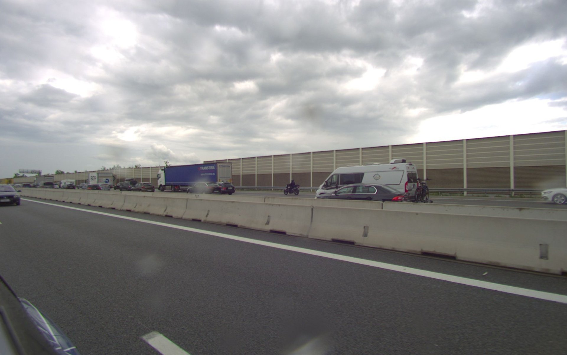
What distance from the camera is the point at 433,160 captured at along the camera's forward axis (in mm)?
33629

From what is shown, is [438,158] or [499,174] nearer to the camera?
[499,174]

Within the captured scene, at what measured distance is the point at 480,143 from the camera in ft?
101

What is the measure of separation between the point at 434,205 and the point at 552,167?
25921 mm

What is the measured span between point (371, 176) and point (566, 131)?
870 inches

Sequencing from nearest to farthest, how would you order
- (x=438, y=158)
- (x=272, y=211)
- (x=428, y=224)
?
(x=428, y=224)
(x=272, y=211)
(x=438, y=158)

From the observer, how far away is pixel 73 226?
1023 cm

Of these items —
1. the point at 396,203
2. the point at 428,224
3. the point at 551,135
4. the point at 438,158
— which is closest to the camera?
the point at 428,224

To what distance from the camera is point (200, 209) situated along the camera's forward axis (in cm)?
1091

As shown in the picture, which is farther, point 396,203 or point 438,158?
point 438,158

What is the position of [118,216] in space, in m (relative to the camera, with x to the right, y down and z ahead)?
(-7.28, 1.75, 13.33)

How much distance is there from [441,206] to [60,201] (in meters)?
26.5

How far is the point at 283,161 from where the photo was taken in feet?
159

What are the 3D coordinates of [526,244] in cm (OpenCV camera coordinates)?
(400, 106, 475)

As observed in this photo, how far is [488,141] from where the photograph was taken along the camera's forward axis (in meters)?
30.2

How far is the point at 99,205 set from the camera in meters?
17.5

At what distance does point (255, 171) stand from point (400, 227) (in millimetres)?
47046

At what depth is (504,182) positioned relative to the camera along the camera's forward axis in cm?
2894

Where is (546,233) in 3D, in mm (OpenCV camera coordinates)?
(4216, 877, 4642)

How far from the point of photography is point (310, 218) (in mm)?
7609

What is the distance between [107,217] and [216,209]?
5.76 metres

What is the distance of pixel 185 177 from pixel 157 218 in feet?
108

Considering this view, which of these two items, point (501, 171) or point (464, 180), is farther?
point (464, 180)
